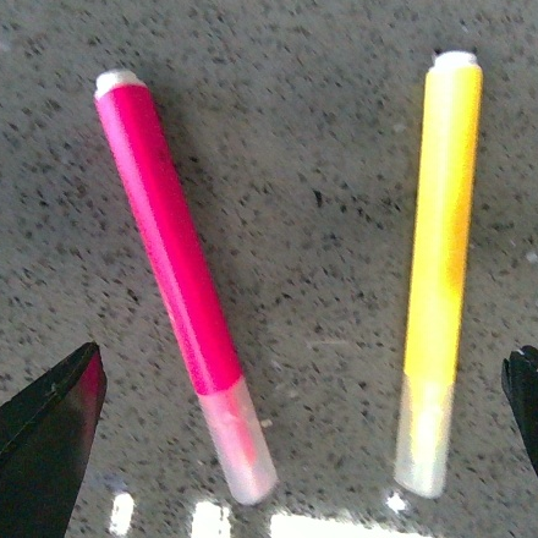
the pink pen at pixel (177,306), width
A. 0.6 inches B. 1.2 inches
A.
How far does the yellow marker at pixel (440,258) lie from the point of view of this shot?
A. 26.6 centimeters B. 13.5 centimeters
B.
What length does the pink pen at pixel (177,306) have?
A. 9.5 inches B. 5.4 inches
B.
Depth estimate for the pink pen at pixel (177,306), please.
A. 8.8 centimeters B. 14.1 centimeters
B.
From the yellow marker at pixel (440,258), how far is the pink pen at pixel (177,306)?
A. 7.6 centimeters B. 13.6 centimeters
A.
